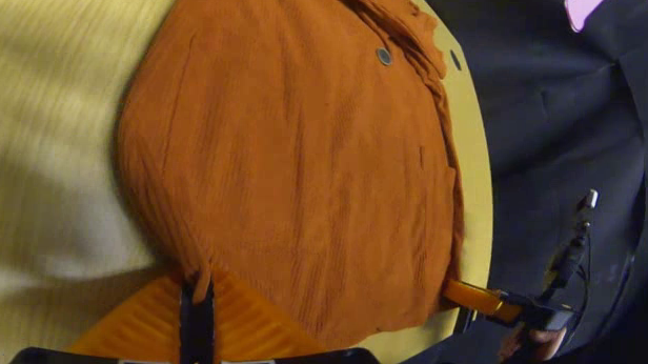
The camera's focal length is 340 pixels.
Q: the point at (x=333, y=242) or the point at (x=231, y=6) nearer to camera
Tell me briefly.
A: the point at (x=231, y=6)
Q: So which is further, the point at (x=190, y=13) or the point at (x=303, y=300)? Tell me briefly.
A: Probably the point at (x=303, y=300).
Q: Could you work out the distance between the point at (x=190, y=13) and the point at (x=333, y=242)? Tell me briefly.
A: Close to 18.9 cm.
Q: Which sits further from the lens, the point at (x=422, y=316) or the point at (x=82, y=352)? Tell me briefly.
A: I think the point at (x=422, y=316).
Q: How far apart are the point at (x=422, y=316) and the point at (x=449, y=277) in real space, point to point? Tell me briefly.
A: My estimate is 9.2 cm.
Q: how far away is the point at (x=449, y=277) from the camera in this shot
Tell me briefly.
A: It's about 42.3 cm away.
